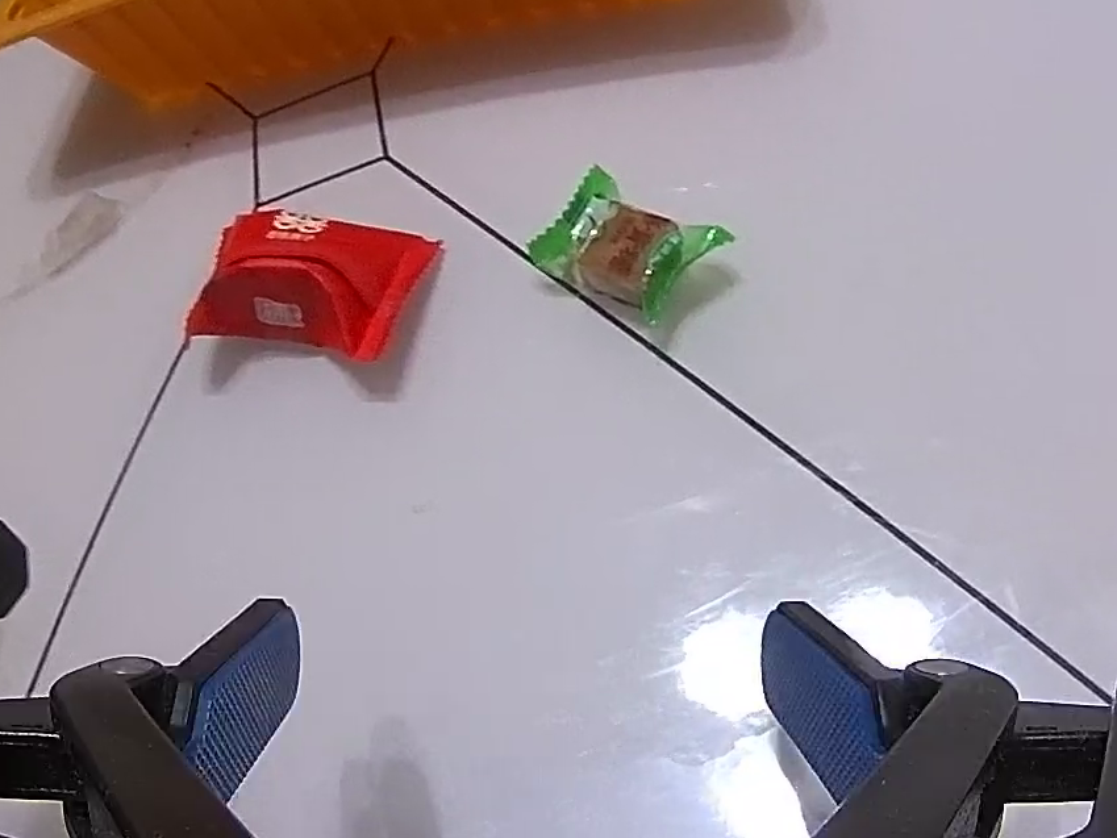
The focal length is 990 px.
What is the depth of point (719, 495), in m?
0.22
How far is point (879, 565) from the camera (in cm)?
19.8
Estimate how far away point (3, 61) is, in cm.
42.1
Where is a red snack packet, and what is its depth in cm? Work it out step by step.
Pixel: (287, 276)
Opposite edges: (214, 268), (407, 299)
Size in pixels = sqrt((407 - 214)**2 + (299 - 268)**2) = 195 px
Physical size ~ 5.2 cm
Depth = focal length * physical size / size in pixels = 990 * 5.2 / 195 = 26.4 cm
